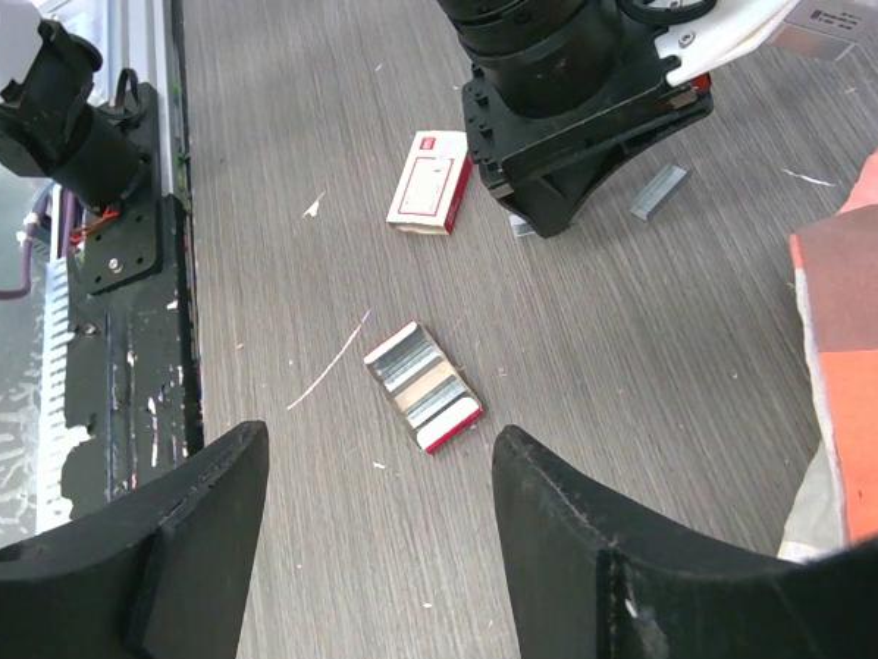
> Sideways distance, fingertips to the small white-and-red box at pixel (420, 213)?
2.4 centimetres to the right
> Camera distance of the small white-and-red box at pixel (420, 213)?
39.3 centimetres
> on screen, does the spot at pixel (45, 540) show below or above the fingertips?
below
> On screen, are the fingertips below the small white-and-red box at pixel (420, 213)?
yes
